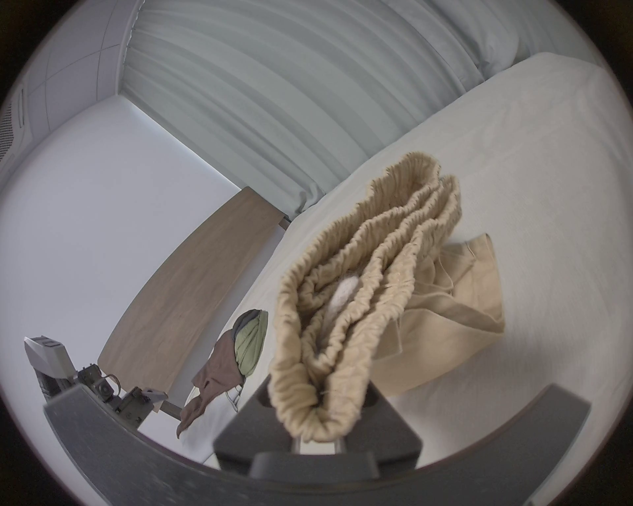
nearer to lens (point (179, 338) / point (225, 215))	point (179, 338)
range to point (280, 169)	107 centimeters
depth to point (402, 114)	62 centimeters
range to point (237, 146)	99 centimeters
